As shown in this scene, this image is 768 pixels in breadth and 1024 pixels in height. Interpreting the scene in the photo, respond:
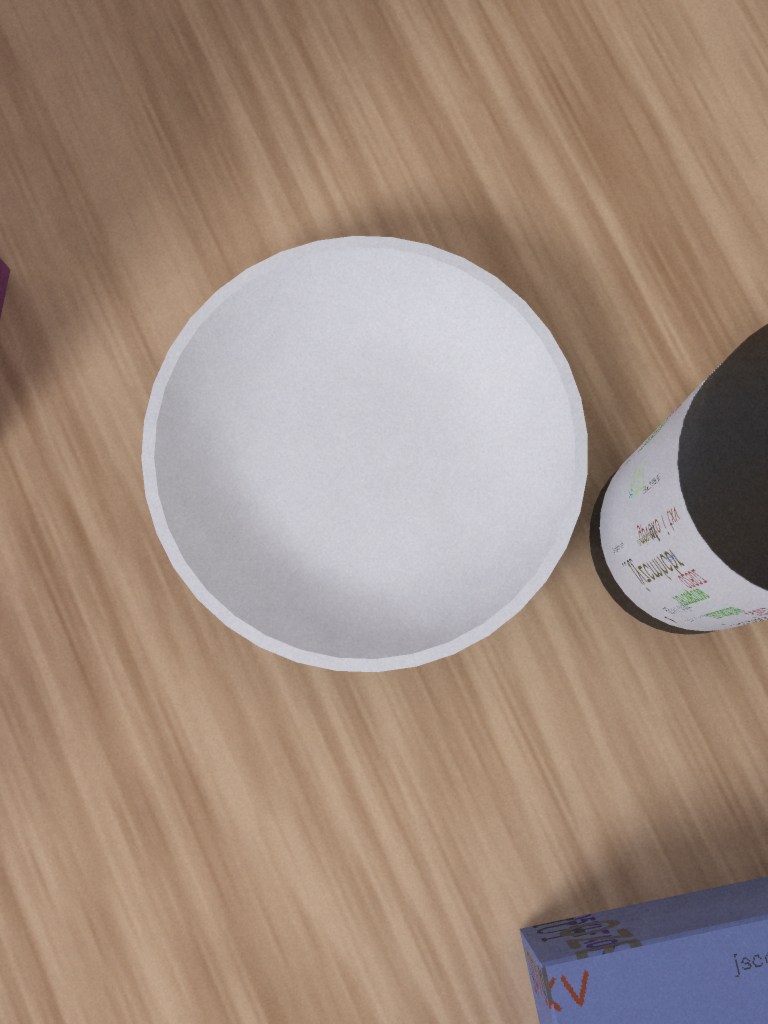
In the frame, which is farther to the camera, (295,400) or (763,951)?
(295,400)

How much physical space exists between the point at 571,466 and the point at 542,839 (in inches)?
3.56

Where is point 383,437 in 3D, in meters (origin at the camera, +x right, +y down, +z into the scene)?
(0.000, -0.019, 0.294)

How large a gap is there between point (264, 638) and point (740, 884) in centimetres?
12.7

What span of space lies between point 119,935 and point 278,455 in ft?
0.400

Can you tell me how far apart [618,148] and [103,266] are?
140 mm

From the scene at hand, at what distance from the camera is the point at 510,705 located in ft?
0.943

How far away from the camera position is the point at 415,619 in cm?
28.0

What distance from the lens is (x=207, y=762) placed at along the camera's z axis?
285 millimetres

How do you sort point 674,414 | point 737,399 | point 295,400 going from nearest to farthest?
point 737,399, point 674,414, point 295,400

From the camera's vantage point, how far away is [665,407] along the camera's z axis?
300 millimetres

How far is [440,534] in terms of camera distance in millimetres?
290

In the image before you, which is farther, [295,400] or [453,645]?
[295,400]

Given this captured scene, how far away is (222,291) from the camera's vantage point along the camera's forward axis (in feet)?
0.926

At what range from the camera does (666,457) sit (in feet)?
0.704

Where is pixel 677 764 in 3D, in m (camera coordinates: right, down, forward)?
(0.072, 0.062, 0.285)

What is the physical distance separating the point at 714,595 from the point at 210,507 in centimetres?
12.4

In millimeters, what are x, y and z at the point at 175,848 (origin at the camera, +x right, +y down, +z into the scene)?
(-50, 81, 282)

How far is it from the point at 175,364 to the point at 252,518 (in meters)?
0.042

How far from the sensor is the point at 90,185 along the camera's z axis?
0.310 meters

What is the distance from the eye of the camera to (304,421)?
29.5cm

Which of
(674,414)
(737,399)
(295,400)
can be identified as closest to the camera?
(737,399)

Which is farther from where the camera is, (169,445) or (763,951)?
(169,445)
